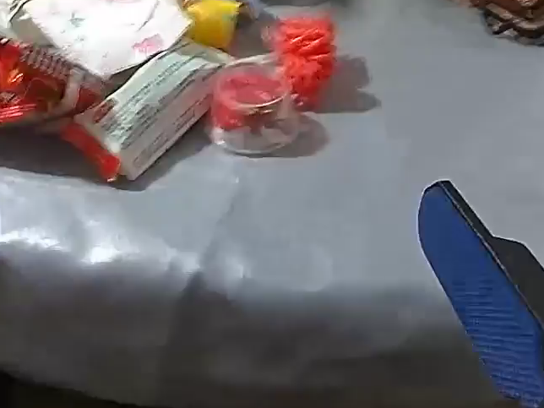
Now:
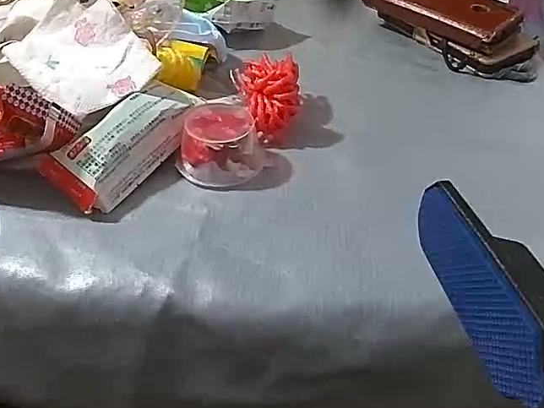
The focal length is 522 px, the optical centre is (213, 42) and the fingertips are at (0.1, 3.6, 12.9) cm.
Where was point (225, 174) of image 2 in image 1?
[257, 140]
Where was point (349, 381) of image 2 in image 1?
[381, 366]
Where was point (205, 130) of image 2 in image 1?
[237, 93]
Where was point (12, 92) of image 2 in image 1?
[32, 53]
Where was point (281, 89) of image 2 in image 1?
[317, 50]
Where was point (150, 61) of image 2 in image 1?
[180, 17]
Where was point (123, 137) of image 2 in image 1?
[151, 99]
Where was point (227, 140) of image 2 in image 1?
[259, 104]
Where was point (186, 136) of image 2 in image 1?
[216, 99]
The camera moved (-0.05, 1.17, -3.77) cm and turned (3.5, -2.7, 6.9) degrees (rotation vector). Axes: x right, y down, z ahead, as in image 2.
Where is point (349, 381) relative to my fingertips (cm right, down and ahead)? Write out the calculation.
Same point in image 1: (381, 366)
Lens distortion: too large to triangulate
Estimated depth ~ 20.7 cm
Right of the camera ~ 6.6 cm
Down from the camera ~ 16.4 cm
Offset = (right, down, depth) - fingertips = (6.6, 16.4, 20.7) - (0.1, 3.6, 12.9) = (6.5, 12.8, 7.8) cm
Between the fingers? no
